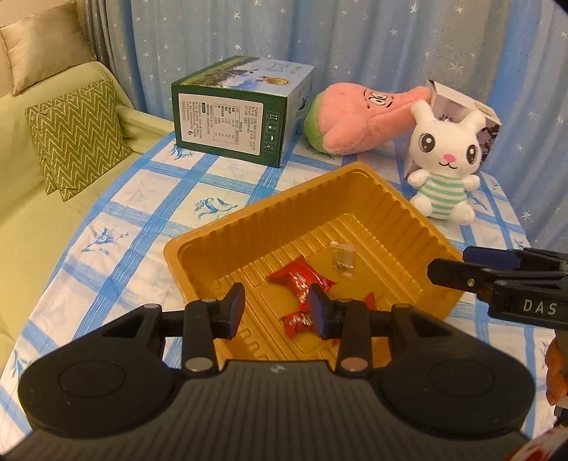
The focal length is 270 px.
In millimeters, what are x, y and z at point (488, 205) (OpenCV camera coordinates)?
(463, -42, 442)

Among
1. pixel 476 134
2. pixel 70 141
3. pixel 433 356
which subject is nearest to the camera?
pixel 433 356

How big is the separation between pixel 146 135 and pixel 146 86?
0.268m

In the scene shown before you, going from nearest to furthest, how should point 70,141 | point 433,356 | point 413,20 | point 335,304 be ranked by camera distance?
point 433,356 < point 335,304 < point 413,20 < point 70,141

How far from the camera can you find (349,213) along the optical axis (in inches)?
14.39

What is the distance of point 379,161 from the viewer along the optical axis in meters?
0.491

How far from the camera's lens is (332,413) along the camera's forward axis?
0.044 metres

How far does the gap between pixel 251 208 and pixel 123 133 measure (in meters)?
1.066

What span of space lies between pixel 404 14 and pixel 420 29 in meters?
0.062

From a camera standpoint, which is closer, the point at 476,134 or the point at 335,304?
the point at 335,304

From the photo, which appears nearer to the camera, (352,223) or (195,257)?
(195,257)

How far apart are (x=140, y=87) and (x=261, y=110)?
101.6 centimetres

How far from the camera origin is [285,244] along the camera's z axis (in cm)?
32.7

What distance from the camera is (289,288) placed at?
283 mm

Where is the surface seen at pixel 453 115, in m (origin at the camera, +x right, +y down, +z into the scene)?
(0.290, -0.180, 0.339)

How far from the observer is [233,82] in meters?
0.379

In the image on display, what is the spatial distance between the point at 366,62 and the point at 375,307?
605mm

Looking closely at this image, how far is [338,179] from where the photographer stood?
0.326m

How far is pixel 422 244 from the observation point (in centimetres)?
28.8

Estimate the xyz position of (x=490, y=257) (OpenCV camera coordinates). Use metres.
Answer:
(0.169, 0.027, 0.159)

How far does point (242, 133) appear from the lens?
410mm

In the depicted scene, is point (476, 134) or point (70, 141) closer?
point (476, 134)

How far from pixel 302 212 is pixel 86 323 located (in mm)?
293
